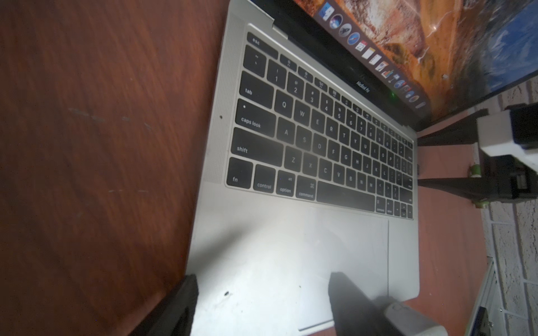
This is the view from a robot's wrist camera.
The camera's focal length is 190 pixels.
Input: What distance along the pointing axis separates the jaws from the laptop at pixel <262, 247>?
Output: 3.0 cm
Input: What's the horizontal offset of the laptop at pixel <262, 247> from the tool tip in this view?
Output: Left 0.2 cm
